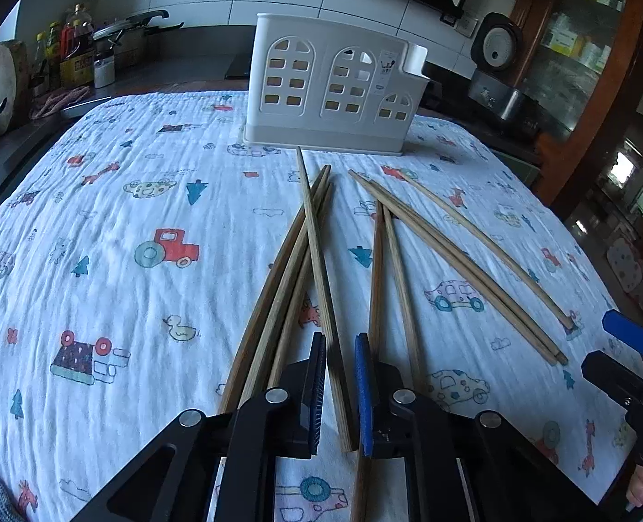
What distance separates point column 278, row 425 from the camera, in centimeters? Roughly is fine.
About 7cm.

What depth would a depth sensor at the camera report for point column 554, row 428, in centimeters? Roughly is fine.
About 12cm.

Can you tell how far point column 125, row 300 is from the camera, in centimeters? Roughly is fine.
About 13cm.

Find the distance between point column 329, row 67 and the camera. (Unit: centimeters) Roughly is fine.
About 22cm.

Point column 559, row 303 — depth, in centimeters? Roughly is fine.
About 20cm.

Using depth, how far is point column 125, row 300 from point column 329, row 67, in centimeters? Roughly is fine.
About 25cm.

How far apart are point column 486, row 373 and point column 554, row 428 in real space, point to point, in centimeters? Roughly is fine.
About 8cm.

